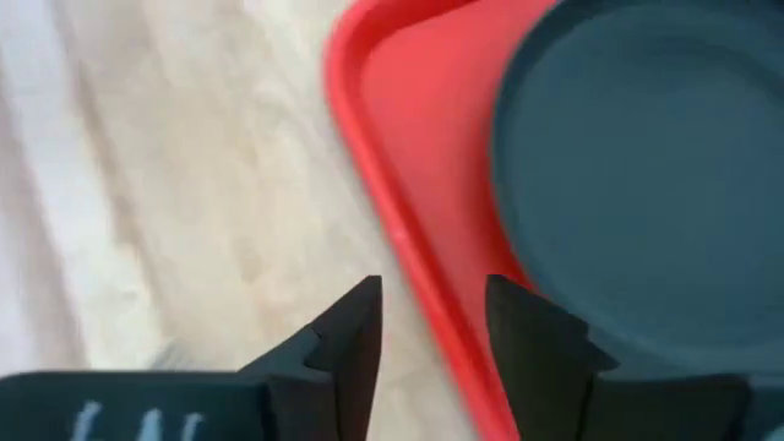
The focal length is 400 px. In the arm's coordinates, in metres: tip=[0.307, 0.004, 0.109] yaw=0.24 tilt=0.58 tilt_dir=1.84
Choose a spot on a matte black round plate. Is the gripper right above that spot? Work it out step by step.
Matte black round plate: at (638, 142)
Spot straight below the gripper: (417, 299)
Gap right in the picture ≈ 0.138 m
Gap up in the picture ≈ 0.095 m
Picture right, in the arm's axes = (cos(yaw), sin(yaw)) = (cos(0.24), sin(0.24)) = (0.971, 0.238)
Picture up, in the arm's axes = (-sin(yaw), cos(yaw)) = (-0.238, 0.971)
Move = gap right * picture right + gap up * picture up = 0.138 * (0.971, 0.238) + 0.095 * (-0.238, 0.971) = (0.111, 0.125) m
Target = tip + move = (0.307, 0.004) + (0.111, 0.125) = (0.418, 0.129) m
Distance to move = sqrt(0.111^2 + 0.125^2) = 0.167 m
Lined up (within 0.02 m)? 0.167 >= 0.02, so no
